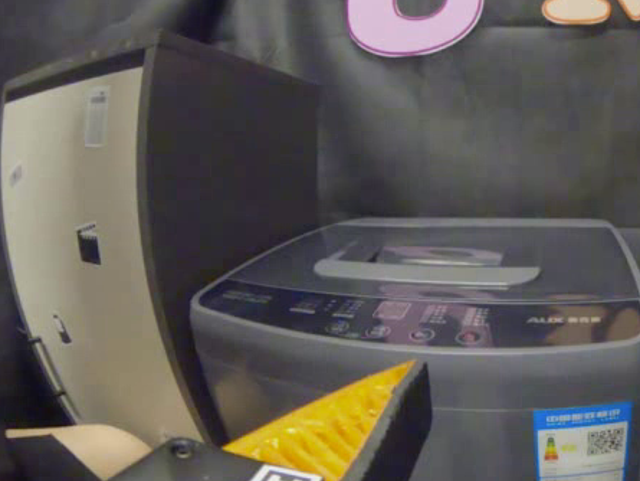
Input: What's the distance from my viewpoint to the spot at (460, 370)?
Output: 264 mm
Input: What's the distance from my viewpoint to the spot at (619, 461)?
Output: 245 mm
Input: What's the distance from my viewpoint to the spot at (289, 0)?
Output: 833 mm
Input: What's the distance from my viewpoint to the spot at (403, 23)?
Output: 718 mm
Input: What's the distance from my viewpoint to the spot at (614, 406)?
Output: 235 mm
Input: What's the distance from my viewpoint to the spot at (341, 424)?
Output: 120 mm
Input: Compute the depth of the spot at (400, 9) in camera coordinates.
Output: 715 mm
